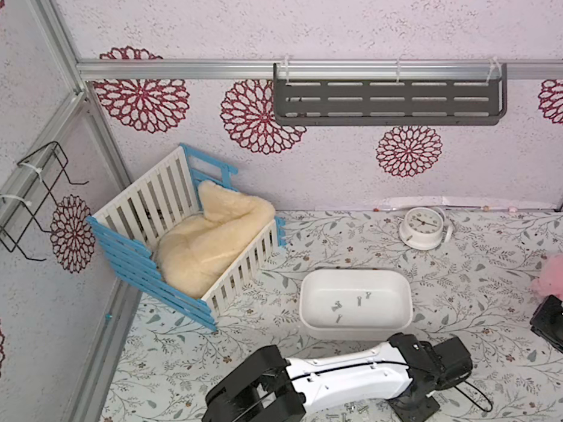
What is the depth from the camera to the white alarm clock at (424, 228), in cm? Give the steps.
Actual size ~ 13.7 cm
Opposite edges: (397, 228), (451, 228)
Size in pixels = 451 - 397 = 54 px
Focal length ~ 450 px
Depth = focal length * actual size / size in pixels = 450 * 13.7 / 54 = 114.2 cm
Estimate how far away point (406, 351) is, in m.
0.628
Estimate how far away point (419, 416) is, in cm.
75.9
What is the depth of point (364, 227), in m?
1.215
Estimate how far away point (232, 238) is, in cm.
105.6
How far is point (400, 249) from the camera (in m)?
1.163
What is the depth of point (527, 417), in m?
0.880
